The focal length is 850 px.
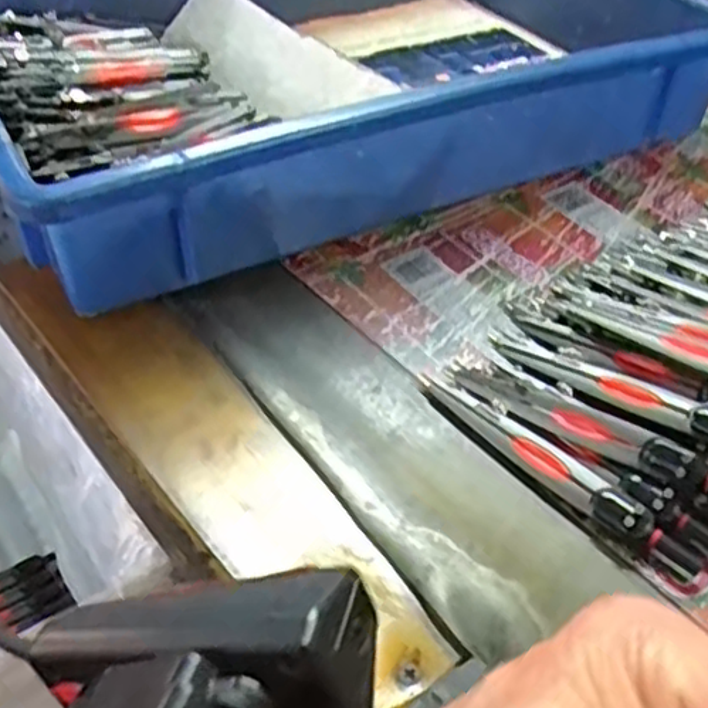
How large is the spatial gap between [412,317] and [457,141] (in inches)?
3.94

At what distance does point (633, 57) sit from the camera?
1.488ft

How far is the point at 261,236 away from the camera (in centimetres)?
41.4

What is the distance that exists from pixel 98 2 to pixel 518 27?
1.012 feet

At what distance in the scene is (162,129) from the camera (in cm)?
40.8

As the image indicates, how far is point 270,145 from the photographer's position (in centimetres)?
37.5

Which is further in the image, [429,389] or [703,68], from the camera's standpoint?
[703,68]

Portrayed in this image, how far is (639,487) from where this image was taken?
316 mm

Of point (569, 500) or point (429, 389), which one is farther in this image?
point (429, 389)

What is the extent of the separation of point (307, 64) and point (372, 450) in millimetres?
260

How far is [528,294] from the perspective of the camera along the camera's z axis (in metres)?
0.411

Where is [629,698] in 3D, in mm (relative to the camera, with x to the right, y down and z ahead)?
(42, 53, 131)

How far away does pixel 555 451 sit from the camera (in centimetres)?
32.7

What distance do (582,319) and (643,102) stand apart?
17.7cm

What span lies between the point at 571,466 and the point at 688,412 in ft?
0.171

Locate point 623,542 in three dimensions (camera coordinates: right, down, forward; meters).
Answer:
(0.098, 0.068, 0.307)

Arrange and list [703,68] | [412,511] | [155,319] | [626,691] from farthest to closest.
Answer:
[703,68] > [155,319] > [412,511] > [626,691]

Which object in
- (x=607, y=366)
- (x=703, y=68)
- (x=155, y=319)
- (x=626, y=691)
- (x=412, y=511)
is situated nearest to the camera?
(x=626, y=691)

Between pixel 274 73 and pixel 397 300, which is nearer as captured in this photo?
pixel 397 300

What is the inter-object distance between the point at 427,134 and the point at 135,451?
0.680ft

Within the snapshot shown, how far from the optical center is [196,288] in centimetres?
40.5

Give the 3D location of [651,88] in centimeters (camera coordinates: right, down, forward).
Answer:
(16.9, -15.0, 47.6)

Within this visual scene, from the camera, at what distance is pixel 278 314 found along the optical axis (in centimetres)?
40.2
